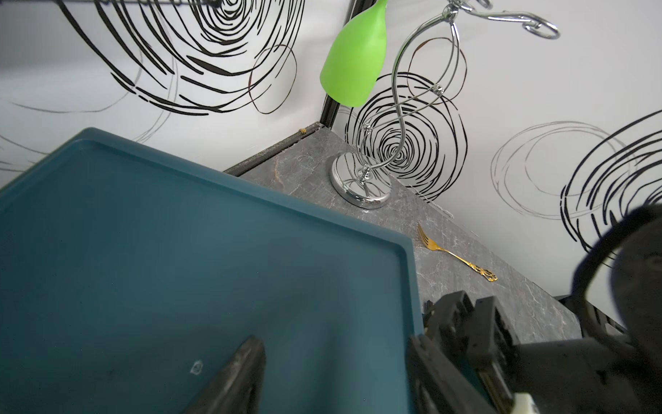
Question: Is pixel [547, 43] nearer to the point the photo was taken from than pixel [343, 60]? Write 1 for yes and 0 for no.
Answer: 0

Question: Can you tell if pixel [518, 197] is more than 1100 millimetres away from the camera? Write 1 for yes and 0 for no.
Answer: 0

Question: I need to know which of pixel [343, 313] and pixel [136, 55] is farther from the camera.
Answer: Pixel [136, 55].

Question: Nearer to camera: pixel [302, 258], or pixel [503, 239]?
Answer: Pixel [302, 258].

